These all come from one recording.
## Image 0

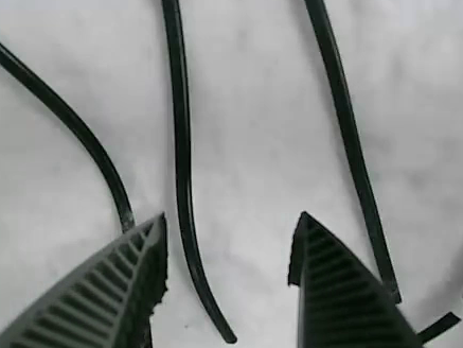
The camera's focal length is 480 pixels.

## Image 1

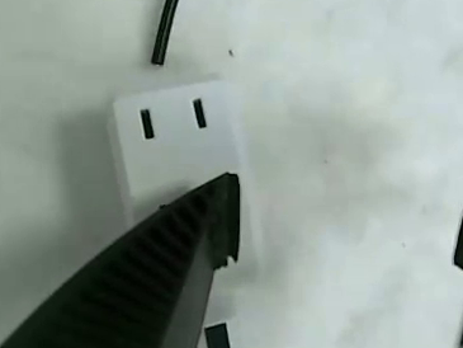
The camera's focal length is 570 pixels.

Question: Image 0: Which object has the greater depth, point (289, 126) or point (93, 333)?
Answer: Point (289, 126) is further.

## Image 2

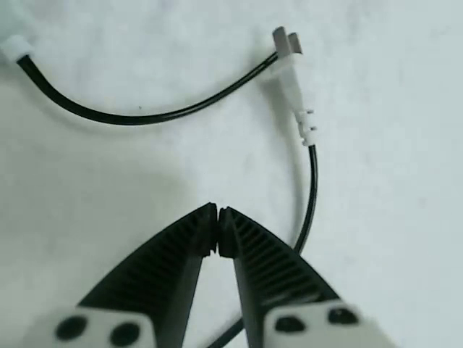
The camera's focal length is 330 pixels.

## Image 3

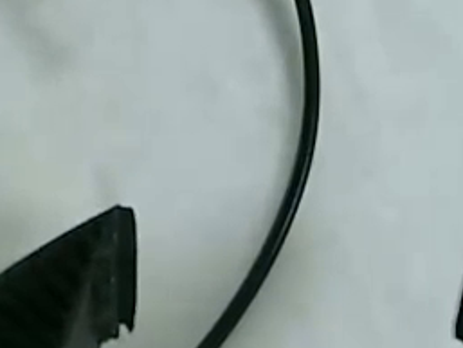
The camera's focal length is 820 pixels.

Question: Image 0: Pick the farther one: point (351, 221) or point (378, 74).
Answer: The more distant is point (351, 221).

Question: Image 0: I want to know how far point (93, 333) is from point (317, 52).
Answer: 9.5 cm or so.

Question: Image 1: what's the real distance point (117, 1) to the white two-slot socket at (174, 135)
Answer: approx 4.8 cm

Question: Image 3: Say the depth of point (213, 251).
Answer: Roughly 16.6 cm from the viewpoint.

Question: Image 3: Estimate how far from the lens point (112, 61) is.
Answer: Its depth is about 17.4 cm.

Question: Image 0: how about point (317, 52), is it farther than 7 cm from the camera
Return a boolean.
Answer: true

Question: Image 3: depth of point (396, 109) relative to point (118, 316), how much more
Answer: Around 4.4 cm, I think.

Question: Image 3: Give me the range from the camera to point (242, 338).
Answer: That's 16.3 cm.

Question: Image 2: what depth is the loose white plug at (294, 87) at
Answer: It's roughly 14.1 cm from the lens.

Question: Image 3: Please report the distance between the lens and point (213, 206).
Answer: 16.8 cm.

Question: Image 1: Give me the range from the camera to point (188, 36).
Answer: It's 15.8 cm away.

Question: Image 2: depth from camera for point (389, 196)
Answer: 16.6 cm from the camera.

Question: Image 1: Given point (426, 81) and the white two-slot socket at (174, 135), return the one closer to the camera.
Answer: Looks like the white two-slot socket at (174, 135).

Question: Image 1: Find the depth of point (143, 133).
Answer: The camera is 13.4 cm from point (143, 133).

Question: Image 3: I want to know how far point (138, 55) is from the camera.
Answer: Its depth is about 17.4 cm.

